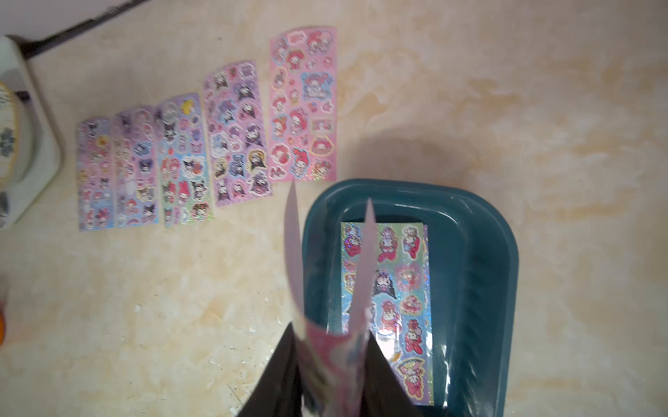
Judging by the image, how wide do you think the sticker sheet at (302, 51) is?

about 8.6 cm

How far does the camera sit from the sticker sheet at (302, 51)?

about 28.3 cm

